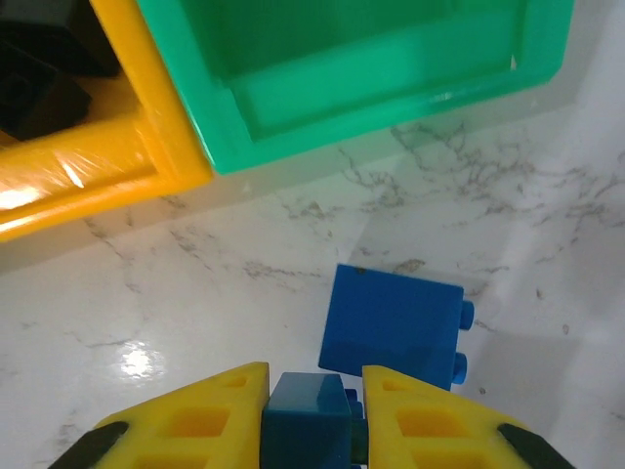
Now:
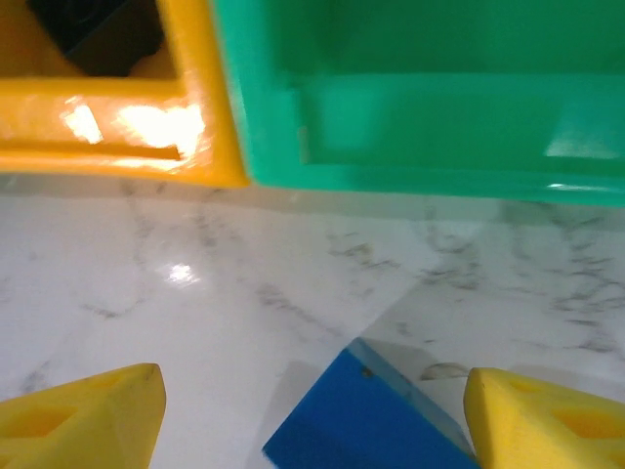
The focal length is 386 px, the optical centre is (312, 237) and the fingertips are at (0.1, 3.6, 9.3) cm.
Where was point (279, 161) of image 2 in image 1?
[233, 147]
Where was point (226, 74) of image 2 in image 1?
[176, 88]
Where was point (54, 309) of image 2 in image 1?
[64, 361]
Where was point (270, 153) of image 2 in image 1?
[225, 142]
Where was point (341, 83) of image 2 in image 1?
[260, 75]
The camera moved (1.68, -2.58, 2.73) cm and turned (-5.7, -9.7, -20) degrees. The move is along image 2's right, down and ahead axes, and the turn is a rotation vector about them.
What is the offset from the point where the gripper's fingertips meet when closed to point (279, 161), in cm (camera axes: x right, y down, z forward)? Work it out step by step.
Same point in image 1: (233, 147)
Lens distortion: small
Corrected for the turn = (233, 147) rotated by (5.7, 9.7, 20) degrees = (339, 97)
Disparity in y = 97 − 161 = -64 px
Pixels from centre = 97 − 237 = -140 px
Depth = (focal length × move down − pixels from centre × move ahead) / disparity = (386 × (-2.58) − (-140) × 2.73) / (-64) = (-995.88 − (-382.2)) / (-64) = -613.68 / (-64) = 9.6 cm
Right of the camera = (x − centre x) × depth / focal length = (279 − 312) × 9.6 / 386 = -0.8 cm
Down from the camera = (y − centre y) × depth / focal length = (161 − 237) × 9.6 / 386 = -1.9 cm
Offset = (right, down, depth) − fingertips = (-0.8, -1.9, 9.6) − (0.1, 3.6, 9.3) = (-0.9, -5.5, 0.3) cm
Between the fingers? no
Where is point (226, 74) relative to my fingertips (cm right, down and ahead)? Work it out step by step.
Same point in image 1: (176, 88)
Lens distortion: small
Corrected for the turn = (176, 88) rotated by (5.7, 9.7, 20) degrees = (306, 21)
Disparity in x = 306 − 226 = 80 px
Pixels from centre = 306 − 312 = -6 px
Depth = (focal length × move right − pixels from centre × move ahead) / disparity = (386 × 1.68 − (-6) × 2.73) / 80 = (648.48 − (-16.38)) / 80 = 664.86 / 80 = 8.3 cm
Right of the camera = (x − centre x) × depth / focal length = (226 − 312) × 8.3 / 386 = -1.8 cm
Down from the camera = (y − centre y) × depth / focal length = (74 − 237) × 8.3 / 386 = -3.5 cm
Offset = (right, down, depth) − fingertips = (-1.8, -3.5, 8.3) − (0.1, 3.6, 9.3) = (-1.9, -7.1, -1.0) cm
Between the fingers? no
